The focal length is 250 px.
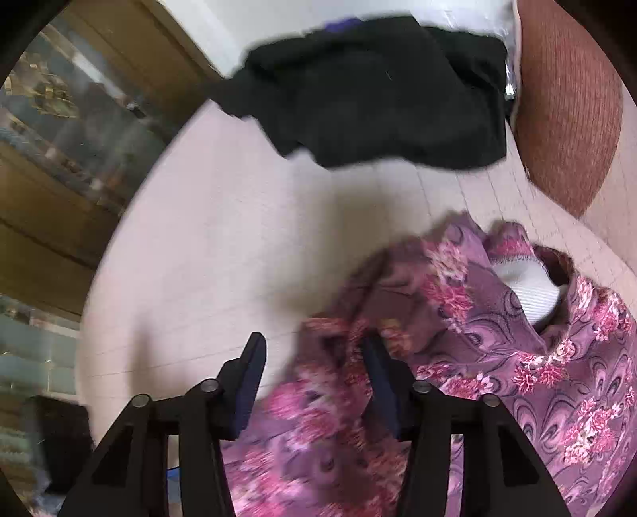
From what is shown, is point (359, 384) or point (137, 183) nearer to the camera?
point (359, 384)

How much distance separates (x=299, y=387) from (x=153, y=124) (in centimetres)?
85.1

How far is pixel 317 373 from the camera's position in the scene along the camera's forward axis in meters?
0.14

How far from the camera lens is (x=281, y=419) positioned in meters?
0.14

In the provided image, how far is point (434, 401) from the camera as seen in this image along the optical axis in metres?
0.06

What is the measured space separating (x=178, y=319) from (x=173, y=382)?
69 millimetres

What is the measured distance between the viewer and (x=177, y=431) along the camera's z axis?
0.06 meters

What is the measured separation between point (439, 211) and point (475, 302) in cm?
8.8

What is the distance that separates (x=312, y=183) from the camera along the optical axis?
22.5cm

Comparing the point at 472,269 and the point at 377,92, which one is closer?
the point at 472,269

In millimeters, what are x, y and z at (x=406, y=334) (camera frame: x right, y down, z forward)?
(52, 34, 127)

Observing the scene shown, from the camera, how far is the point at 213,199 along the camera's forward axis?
27.5 cm

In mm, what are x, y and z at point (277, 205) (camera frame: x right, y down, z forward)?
(-35, -67, 231)

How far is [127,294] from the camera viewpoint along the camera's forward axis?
297 mm

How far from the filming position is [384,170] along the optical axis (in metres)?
0.20

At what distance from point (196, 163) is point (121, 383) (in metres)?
0.36

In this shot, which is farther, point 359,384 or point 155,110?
point 155,110

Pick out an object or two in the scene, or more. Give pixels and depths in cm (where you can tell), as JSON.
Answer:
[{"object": "black garment", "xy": [378, 92], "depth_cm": 14.9}, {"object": "rust-brown armrest", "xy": [565, 99]}]
